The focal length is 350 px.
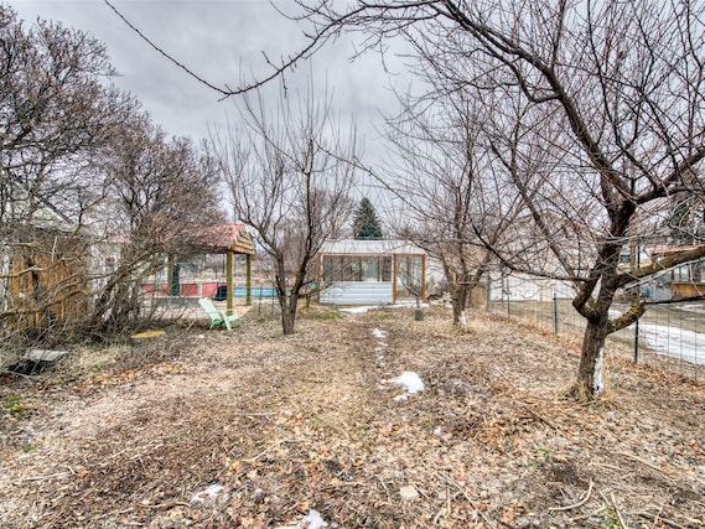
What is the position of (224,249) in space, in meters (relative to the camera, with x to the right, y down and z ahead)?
(-3.17, -0.37, 8.87)

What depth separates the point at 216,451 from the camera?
8.58 ft

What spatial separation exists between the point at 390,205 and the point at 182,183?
156 inches

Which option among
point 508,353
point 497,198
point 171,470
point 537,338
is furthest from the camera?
point 537,338

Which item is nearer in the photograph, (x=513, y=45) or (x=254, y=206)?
(x=513, y=45)

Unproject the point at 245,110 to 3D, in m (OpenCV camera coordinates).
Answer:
(-1.94, -2.82, 6.50)

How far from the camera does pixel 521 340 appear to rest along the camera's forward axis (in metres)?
6.37

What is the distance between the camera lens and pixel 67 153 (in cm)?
463

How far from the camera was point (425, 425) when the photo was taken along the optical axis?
9.79 feet

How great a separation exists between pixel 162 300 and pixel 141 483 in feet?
18.0

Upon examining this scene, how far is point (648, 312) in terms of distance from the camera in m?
10.7

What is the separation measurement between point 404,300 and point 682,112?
12.1 meters

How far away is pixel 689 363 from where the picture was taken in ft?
17.3

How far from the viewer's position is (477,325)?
7.86 metres

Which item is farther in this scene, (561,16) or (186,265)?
(186,265)

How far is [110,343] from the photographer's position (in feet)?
19.4

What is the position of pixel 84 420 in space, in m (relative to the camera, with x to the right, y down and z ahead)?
(-2.41, 1.41, 3.24)

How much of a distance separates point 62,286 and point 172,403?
270 cm

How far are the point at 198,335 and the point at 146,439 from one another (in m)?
4.42

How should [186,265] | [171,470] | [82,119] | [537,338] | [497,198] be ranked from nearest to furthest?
[171,470] < [497,198] < [82,119] < [537,338] < [186,265]

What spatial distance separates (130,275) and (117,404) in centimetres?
330

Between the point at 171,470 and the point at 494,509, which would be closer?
the point at 494,509

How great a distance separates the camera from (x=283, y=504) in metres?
2.06
